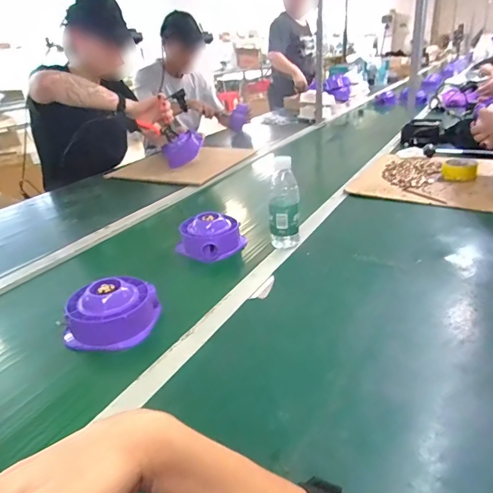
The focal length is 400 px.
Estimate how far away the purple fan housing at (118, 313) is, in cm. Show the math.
Endpoints: (64, 309), (161, 309)
True size ~ 15.4 cm
Apparent size = 161 - 64 = 97 px
Distance = focal length * true size / apparent size = 400 * 15.4 / 97 = 63.5 cm
